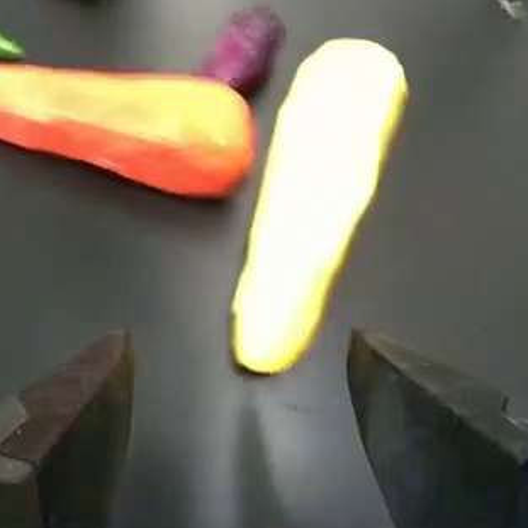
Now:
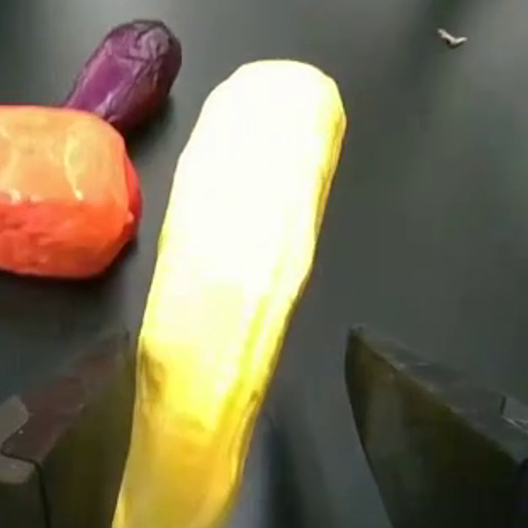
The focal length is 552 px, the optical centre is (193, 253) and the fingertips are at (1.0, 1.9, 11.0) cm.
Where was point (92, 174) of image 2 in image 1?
[224, 125]
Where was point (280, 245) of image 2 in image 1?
[350, 183]
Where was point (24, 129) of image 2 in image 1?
[178, 95]
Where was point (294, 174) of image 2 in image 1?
[362, 131]
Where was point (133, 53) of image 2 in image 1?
[248, 34]
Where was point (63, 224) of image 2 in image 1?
[203, 160]
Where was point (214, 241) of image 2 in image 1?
[304, 173]
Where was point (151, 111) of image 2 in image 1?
[259, 74]
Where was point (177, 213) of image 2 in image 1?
[276, 157]
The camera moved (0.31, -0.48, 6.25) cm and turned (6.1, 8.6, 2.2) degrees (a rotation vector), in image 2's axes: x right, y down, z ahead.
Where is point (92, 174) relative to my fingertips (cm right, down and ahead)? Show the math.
Same point in image 1: (224, 125)
Lens distortion: small
Without the rotation = (224, 125) rotated by (-6.1, -8.6, -2.2) degrees = (137, 186)
Parallax in x = 137 − 92 = 45 px
Pixels from centre = 137 − 193 = -56 px
Depth = (focal length × move right − pixels from centre × move ahead) / parallax = (552 × 0.31 − (-56) × 6.25) / 45 = (171.12 − (-350)) / 45 = 521.12 / 45 = 11.6 cm
Right of the camera = (x − centre x) × depth / focal length = (92 − 193) × 11.6 / 552 = -2.1 cm
Down from the camera = (y − centre y) × depth / focal length = (174 − 253) × 11.6 / 552 = -1.7 cm
Offset = (right, down, depth) − fingertips = (-2.1, -1.7, 11.6) − (1.0, 1.9, 11.0) = (-3.1, -3.6, 0.6) cm
If I closed now, would that point be between the fingertips? no
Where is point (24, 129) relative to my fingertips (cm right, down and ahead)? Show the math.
Same point in image 1: (178, 95)
Lens distortion: small
Without the rotation = (178, 95) rotated by (-6.1, -8.6, -2.2) degrees = (91, 157)
Parallax in x = 91 − 24 = 67 px
Pixels from centre = 91 − 193 = -102 px
Depth = (focal length × move right − pixels from centre × move ahead) / parallax = (552 × 0.31 − (-102) × 6.25) / 67 = (171.12 − (-637.5)) / 67 = 808.62 / 67 = 12.1 cm
Right of the camera = (x − centre x) × depth / focal length = (24 − 193) × 12.1 / 552 = -3.7 cm
Down from the camera = (y − centre y) × depth / focal length = (129 − 253) × 12.1 / 552 = -2.7 cm
Offset = (right, down, depth) − fingertips = (-3.7, -2.7, 12.1) − (1.0, 1.9, 11.0) = (-4.7, -4.6, 1.1) cm
If I closed now, would that point be between the fingertips? no
